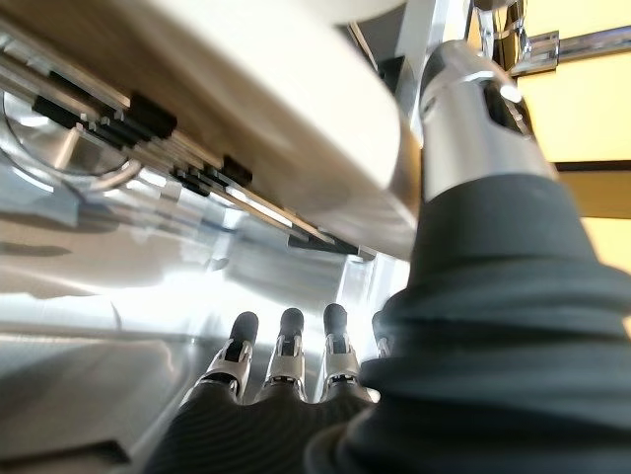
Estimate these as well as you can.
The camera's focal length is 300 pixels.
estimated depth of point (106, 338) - 287 millimeters
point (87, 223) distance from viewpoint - 263 millimeters
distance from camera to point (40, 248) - 243 millimeters
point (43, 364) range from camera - 252 millimeters
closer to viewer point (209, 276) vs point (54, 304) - Point (54, 304)
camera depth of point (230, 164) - 134 millimeters
